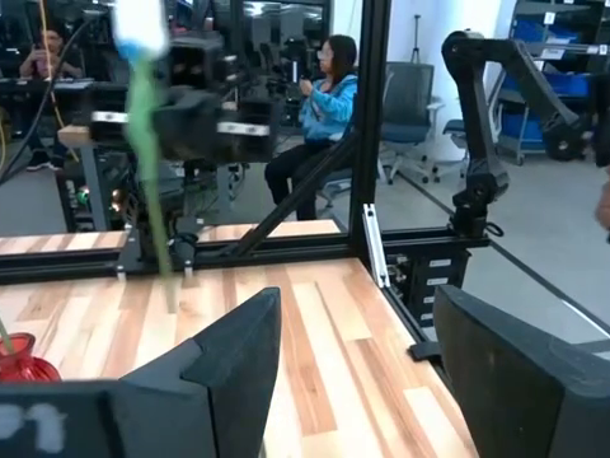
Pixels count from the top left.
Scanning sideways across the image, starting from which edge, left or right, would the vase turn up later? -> right
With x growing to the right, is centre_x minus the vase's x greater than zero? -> yes
